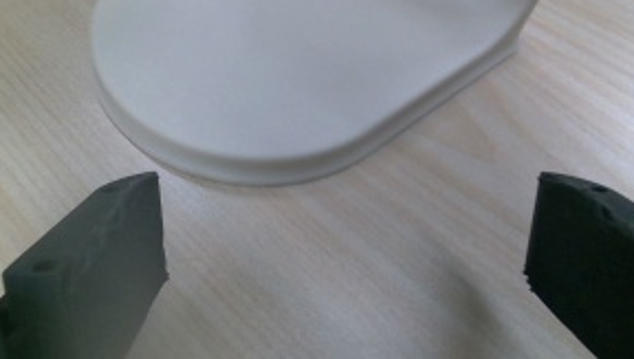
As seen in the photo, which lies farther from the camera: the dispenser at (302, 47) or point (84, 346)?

the dispenser at (302, 47)

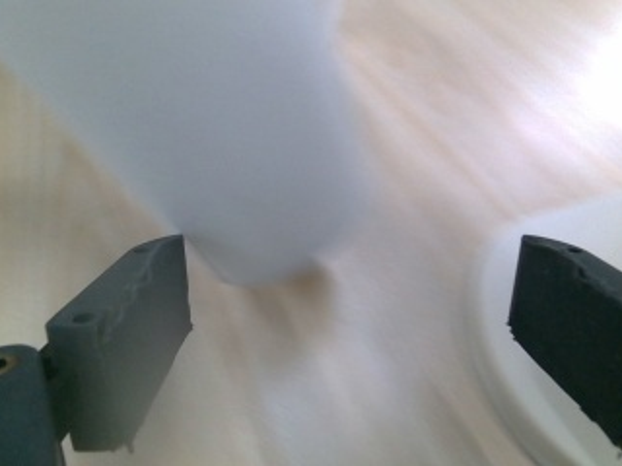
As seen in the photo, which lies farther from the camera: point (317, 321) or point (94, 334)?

point (317, 321)

